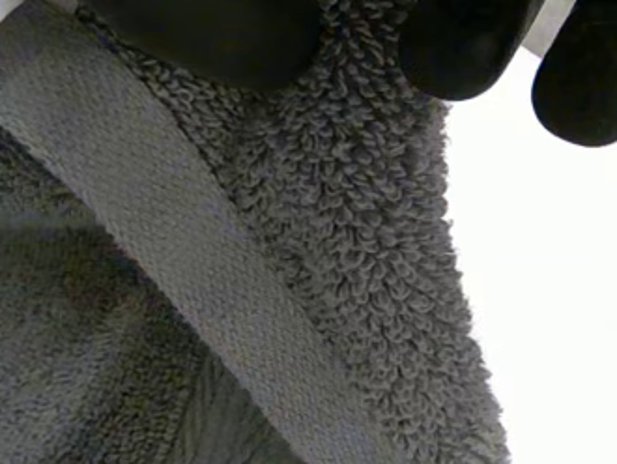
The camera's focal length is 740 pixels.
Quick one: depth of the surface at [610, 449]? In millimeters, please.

305

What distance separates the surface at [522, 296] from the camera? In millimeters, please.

353

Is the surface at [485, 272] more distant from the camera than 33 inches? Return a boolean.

False

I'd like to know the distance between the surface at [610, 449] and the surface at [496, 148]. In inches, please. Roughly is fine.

8

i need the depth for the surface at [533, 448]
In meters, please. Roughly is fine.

0.29

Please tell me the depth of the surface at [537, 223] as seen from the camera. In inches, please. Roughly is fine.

16

